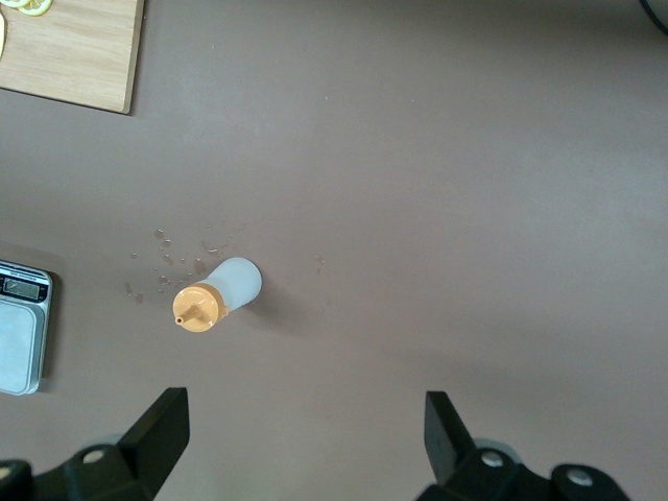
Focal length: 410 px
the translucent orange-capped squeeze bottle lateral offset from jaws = 116mm left
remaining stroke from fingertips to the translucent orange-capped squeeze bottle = 344mm
